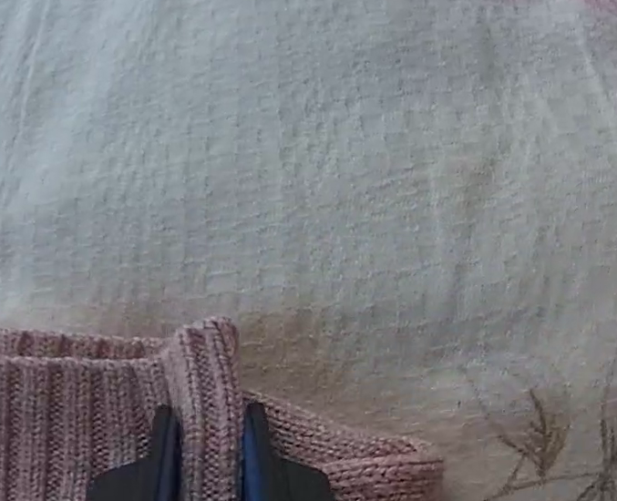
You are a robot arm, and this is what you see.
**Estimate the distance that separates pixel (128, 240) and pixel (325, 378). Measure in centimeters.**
6.4 centimeters

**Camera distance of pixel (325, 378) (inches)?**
4.9 inches

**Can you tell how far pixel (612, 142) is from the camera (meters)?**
0.135 meters

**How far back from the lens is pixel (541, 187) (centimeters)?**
13.3 centimeters

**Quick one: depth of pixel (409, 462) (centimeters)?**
10.4 centimeters

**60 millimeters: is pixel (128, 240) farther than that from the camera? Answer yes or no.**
Yes

